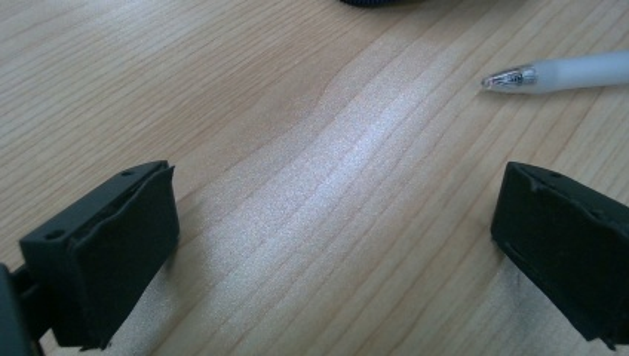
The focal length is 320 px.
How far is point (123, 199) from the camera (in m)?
0.066
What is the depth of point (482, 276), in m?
0.092
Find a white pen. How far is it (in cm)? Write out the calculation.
Location: (546, 76)
Opposite edges: (554, 60), (557, 89)
Apparent size = sqrt((557 - 554)^2 + (89 - 60)^2) = 29 px
True size ≈ 1.0 cm
Depth = focal length * true size / apparent size = 320 * 1.0 / 29 = 11.0 cm
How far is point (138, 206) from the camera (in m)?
0.068
